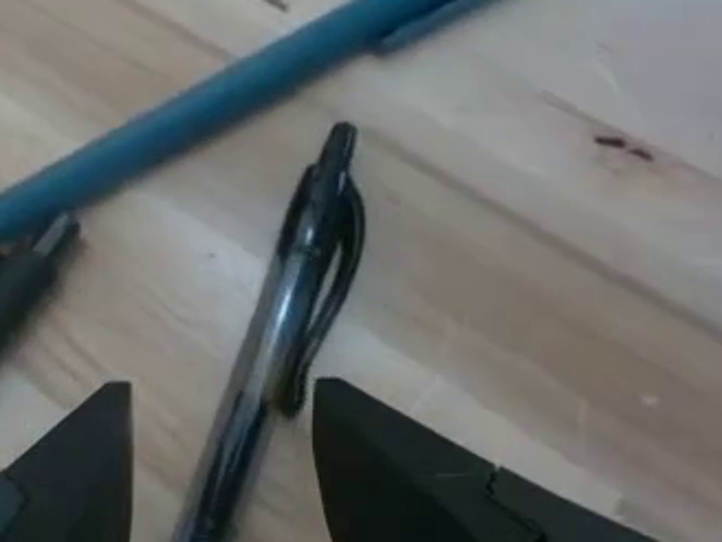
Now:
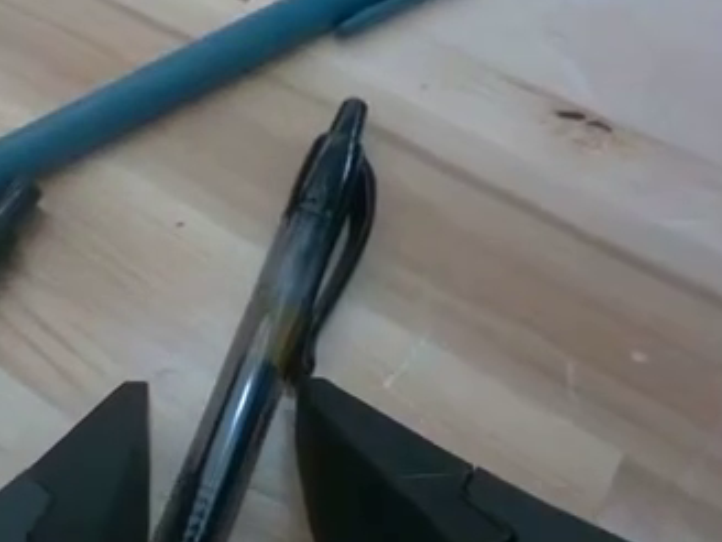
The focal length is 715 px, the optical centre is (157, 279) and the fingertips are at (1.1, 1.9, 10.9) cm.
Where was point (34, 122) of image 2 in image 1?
[76, 151]
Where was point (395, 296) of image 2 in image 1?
[418, 334]
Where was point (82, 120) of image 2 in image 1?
[122, 148]
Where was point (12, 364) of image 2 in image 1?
[53, 391]
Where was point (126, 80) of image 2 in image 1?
[164, 107]
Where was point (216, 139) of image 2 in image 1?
[251, 167]
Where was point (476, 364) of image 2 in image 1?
[489, 404]
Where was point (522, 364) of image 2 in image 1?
[535, 404]
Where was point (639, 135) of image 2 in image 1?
[681, 166]
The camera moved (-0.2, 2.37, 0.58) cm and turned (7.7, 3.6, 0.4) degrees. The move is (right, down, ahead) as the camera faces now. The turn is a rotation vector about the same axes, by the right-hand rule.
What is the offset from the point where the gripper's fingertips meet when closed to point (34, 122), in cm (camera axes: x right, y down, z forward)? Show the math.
In image 1: (76, 151)
Lens distortion: small
With the camera's turn undone = (76, 151) rotated by (-7.7, -3.6, -0.4) degrees = (31, 248)
Shift in y = 248 - 122 = 126 px
Pixels from centre = 248 - 279 = -31 px
Depth = (focal length · move down - pixels from centre · move ahead) / shift = (715 · 2.37 - (-31) · 0.58) / 126 = (1694.55 - (-17.98)) / 126 = 1712.53 / 126 = 13.6 cm
Right of the camera = (x - centre x) · depth / focal length = (34 - 157) · 13.6 / 715 = -2.3 cm
Down from the camera = (y - centre y) · depth / focal length = (122 - 279) · 13.6 / 715 = -3.0 cm
From the fingertips = (right, down, depth) - fingertips = (-2.3, -3.0, 13.6) - (1.1, 1.9, 10.9) = (-3.4, -4.9, 2.7) cm
Would the fingertips close on that exact spot? no
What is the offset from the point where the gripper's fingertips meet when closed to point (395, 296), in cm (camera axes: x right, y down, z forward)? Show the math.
In image 1: (418, 334)
Lens distortion: small
With the camera's turn undone = (418, 334) rotated by (-7.7, -3.6, -0.4) degrees = (373, 428)
Shift in y = 428 - 296 = 132 px
Pixels from centre = 428 - 279 = 149 px
Depth = (focal length · move down - pixels from centre · move ahead) / shift = (715 · 2.37 - 149 · 0.58) / 132 = (1694.55 - 86.42) / 132 = 1608.13 / 132 = 12.2 cm
Right of the camera = (x - centre x) · depth / focal length = (395 - 157) · 12.2 / 715 = 4.1 cm
Down from the camera = (y - centre y) · depth / focal length = (296 - 279) · 12.2 / 715 = 0.3 cm
From the fingertips = (right, down, depth) - fingertips = (4.1, 0.3, 12.2) - (1.1, 1.9, 10.9) = (3.0, -1.6, 1.3) cm
Would the fingertips close on that exact spot? no
